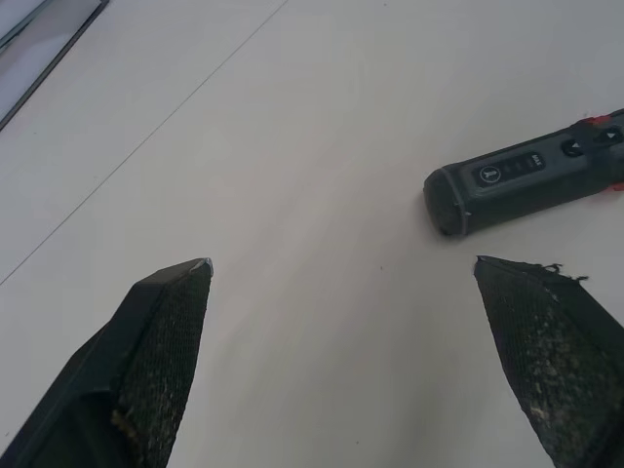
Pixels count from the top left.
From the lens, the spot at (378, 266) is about 7 in away.
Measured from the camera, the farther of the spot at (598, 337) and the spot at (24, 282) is the spot at (24, 282).
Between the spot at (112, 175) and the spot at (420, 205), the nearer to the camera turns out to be the spot at (420, 205).
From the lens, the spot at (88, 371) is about 2 in away.
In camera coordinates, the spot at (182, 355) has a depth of 3 in.
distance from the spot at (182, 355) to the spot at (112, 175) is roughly 9 in
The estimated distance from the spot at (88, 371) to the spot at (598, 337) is 3 in.
